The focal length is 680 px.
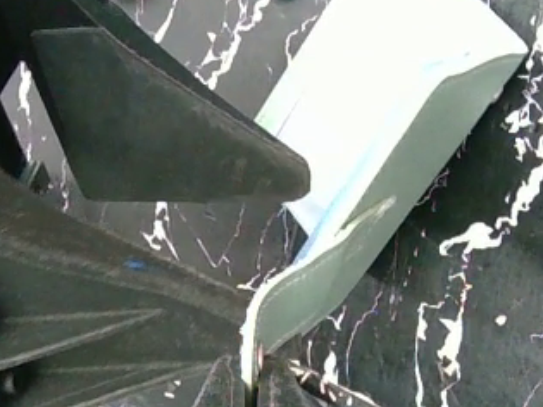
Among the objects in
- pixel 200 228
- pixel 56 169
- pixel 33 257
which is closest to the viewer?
pixel 33 257

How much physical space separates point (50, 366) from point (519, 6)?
0.182 metres

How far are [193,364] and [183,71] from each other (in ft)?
0.278

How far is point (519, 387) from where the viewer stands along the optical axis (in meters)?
0.231

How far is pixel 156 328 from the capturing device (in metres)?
0.162

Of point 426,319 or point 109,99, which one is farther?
point 426,319

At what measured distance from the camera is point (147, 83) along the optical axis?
192mm

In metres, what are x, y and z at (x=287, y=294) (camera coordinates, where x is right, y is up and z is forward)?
(0.003, -0.020, 0.150)

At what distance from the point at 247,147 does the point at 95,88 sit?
0.046 meters

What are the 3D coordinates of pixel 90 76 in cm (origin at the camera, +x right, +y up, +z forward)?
(-5.0, 3.5, 19.3)

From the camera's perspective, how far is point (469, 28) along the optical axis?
0.235 metres

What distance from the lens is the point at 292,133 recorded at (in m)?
0.279

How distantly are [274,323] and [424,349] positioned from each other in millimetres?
118

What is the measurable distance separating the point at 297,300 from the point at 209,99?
0.231ft

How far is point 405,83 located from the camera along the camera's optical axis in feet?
0.810

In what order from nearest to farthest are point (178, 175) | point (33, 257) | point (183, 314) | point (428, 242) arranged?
point (33, 257), point (183, 314), point (178, 175), point (428, 242)

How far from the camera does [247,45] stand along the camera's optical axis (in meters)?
0.298

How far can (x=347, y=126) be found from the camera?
26.1 centimetres

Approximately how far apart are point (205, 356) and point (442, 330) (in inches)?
4.47

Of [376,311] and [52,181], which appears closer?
[376,311]

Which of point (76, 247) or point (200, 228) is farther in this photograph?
point (200, 228)

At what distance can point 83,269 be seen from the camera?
0.140 m

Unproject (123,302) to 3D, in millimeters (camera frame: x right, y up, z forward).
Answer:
(-34, -23, 155)
